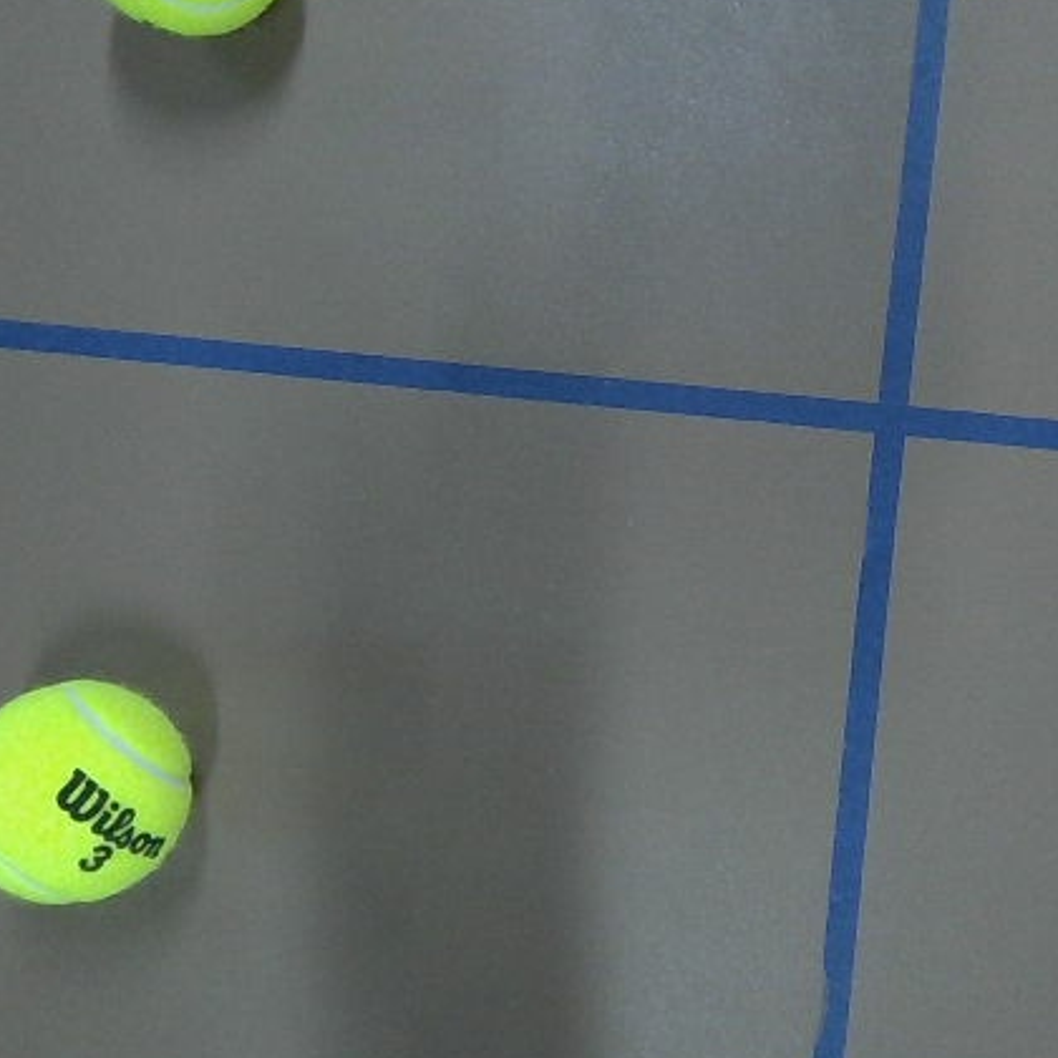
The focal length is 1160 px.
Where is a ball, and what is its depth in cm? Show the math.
Location: (71, 784)
Opposite edges: (71, 681), (71, 903)
Size in pixels = 903 − 681 = 222 px
Actual size ≈ 6.6 cm
Depth = focal length × actual size ÷ size in pixels = 1160 × 6.6 ÷ 222 = 34.5 cm
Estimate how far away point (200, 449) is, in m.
0.404
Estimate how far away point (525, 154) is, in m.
0.402
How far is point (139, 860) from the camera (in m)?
0.353
